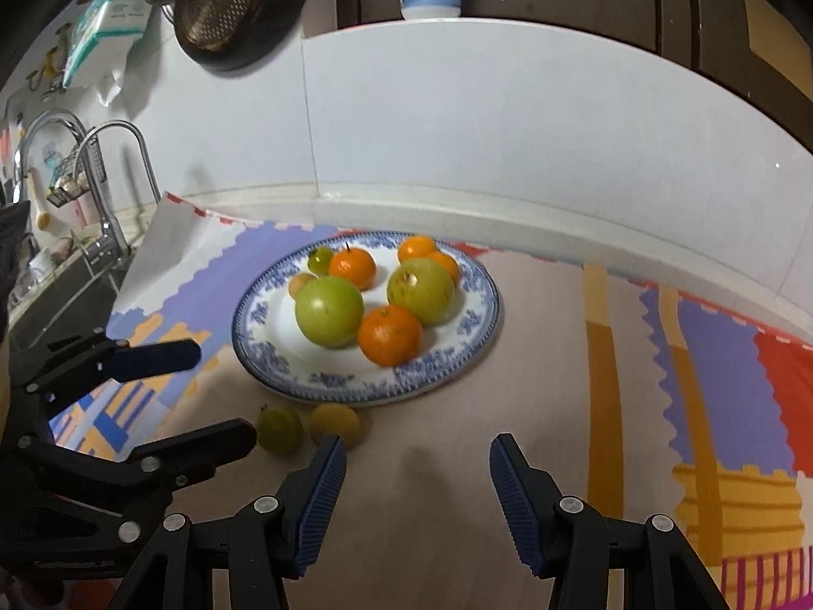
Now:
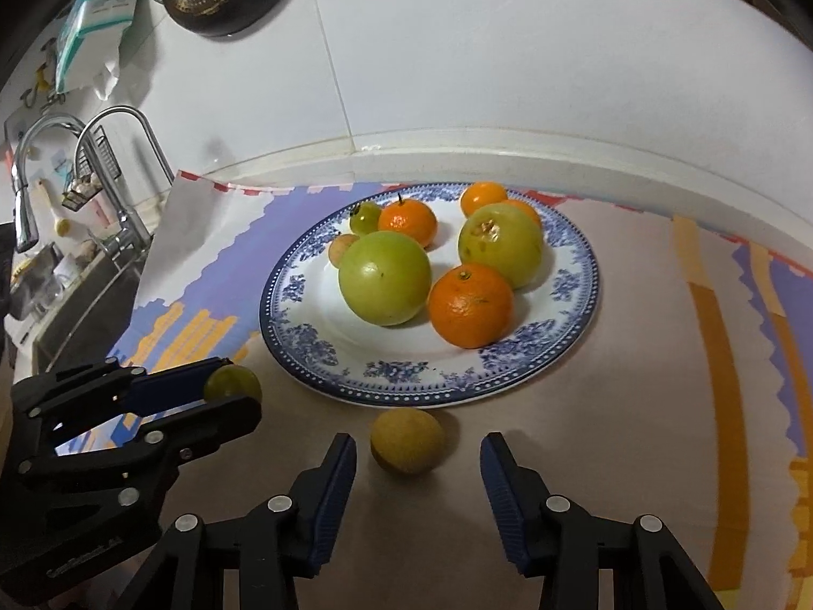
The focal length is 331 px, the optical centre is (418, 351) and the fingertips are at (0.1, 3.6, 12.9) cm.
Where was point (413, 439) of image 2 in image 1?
[337, 425]
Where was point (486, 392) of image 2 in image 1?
[394, 398]
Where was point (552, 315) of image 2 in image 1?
[453, 345]
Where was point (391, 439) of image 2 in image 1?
[323, 424]
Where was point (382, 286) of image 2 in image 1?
[326, 318]
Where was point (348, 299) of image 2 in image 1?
[301, 325]
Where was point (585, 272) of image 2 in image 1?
[487, 313]
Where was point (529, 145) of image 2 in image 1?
[464, 204]
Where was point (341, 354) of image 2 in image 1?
[293, 366]
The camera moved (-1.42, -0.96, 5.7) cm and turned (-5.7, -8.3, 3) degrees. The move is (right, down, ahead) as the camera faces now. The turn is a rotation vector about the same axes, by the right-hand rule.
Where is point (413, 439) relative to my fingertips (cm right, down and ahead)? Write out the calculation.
Same point in image 1: (337, 425)
Lens distortion: small
With the camera's turn undone = (337, 425) rotated by (5.7, 8.3, -3) degrees = (390, 392)
Disparity in y = 392 - 439 = -47 px
Pixels from centre = 392 - 351 = 41 px
Depth = (focal length × move down - pixels from centre × move ahead) / disparity = (331 × (-0.96) - 41 × 5.7) / (-47) = (-317.76 - 233.7) / (-47) = -551.46 / (-47) = 11.7 cm
Right of the camera = (x - centre x) × depth / focal length = (413 - 418) × 11.7 / 331 = -0.2 cm
Down from the camera = (y - centre y) × depth / focal length = (439 - 351) × 11.7 / 331 = 3.1 cm
From the fingertips = (right, down, depth) - fingertips = (-0.2, 3.1, 11.7) - (0.1, 3.6, 12.9) = (-0.3, -0.5, -1.2) cm
Between the fingers? yes
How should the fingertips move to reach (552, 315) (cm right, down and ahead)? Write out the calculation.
Same point in image 1: (453, 345)
Lens distortion: too large to triangulate
Depth by eye ≈ 16.0 cm
Right of the camera ≈ 6.9 cm
Down from the camera ≈ -1.8 cm
From the fingertips = (right, down, depth) - fingertips = (6.9, -1.8, 16.0) - (0.1, 3.6, 12.9) = (6.8, -5.4, 3.1) cm
Between the fingers? no
